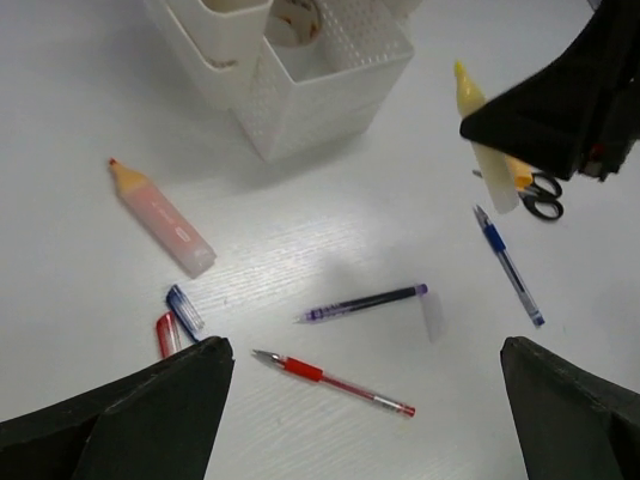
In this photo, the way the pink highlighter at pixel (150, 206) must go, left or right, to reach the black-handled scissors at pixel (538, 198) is right.
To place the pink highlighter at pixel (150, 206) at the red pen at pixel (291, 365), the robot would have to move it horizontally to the right in the image.
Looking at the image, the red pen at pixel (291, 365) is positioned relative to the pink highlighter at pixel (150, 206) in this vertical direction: down.
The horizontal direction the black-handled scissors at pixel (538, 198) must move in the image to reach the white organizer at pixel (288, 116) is left.
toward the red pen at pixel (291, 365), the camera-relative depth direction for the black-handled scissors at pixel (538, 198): closer
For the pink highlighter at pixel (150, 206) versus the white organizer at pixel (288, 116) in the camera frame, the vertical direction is down.
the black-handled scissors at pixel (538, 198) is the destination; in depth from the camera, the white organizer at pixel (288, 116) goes farther
